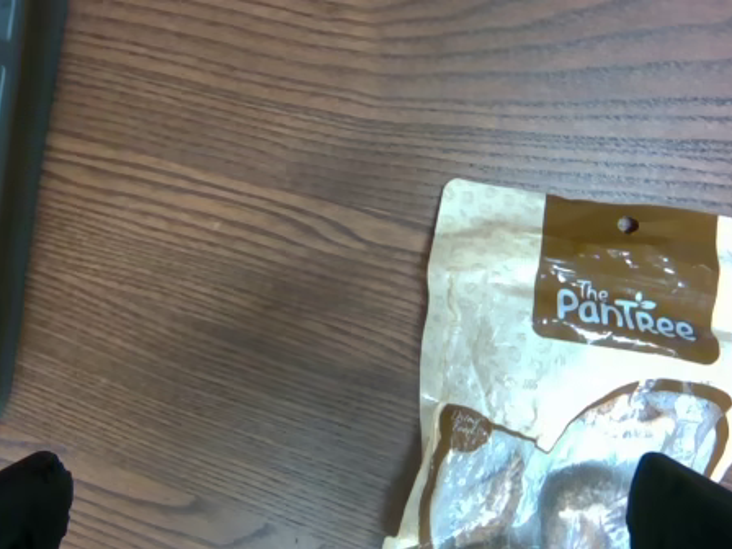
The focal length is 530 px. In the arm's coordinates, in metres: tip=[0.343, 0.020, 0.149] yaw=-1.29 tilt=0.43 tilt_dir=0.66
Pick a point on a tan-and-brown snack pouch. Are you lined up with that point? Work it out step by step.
Tan-and-brown snack pouch: pixel (626, 312)
Spot straight below the gripper: (393, 349)
Offset right in the image ≈ 0.093 m
Offset up in the image ≈ 0.021 m
Image right, in the arm's axes = (cos(yaw), sin(yaw)) = (cos(-1.29), sin(-1.29)) = (0.277, -0.961)
Image up, in the arm's axes = (-sin(yaw), cos(yaw)) = (0.961, 0.277)
Move = offset right × image right + offset up × image up = 0.093 × (0.277, -0.961) + 0.021 × (0.961, 0.277) = (0.046, -0.084) m
New position = tip + move = (0.343, 0.020) + (0.046, -0.084) = (0.389, -0.064) m
Distance to move = √(0.046² + (-0.084)²) = 0.096 m
Lined up (within 0.02 m)? 0.096 ≥ 0.02, so no
